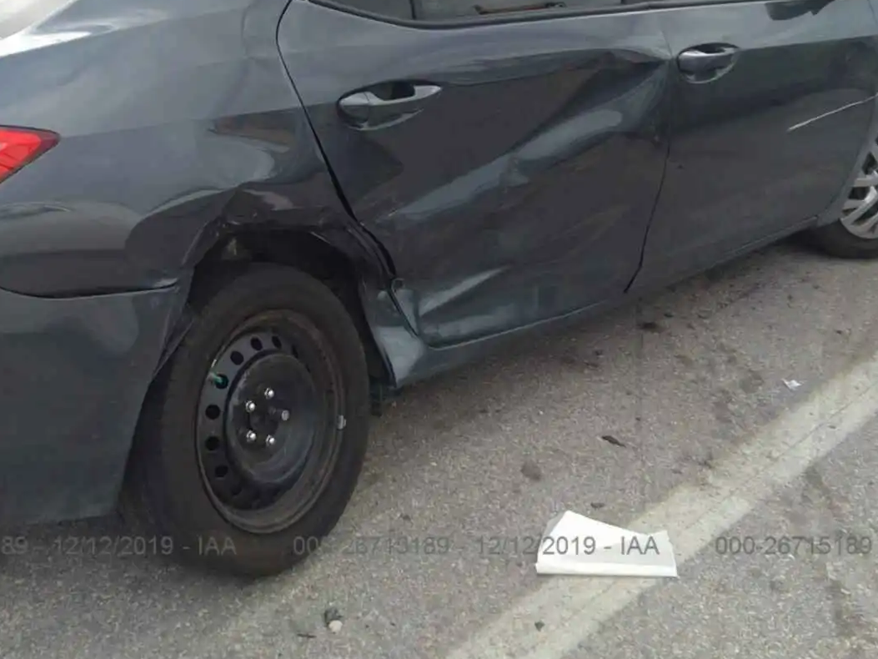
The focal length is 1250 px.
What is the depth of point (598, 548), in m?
2.979
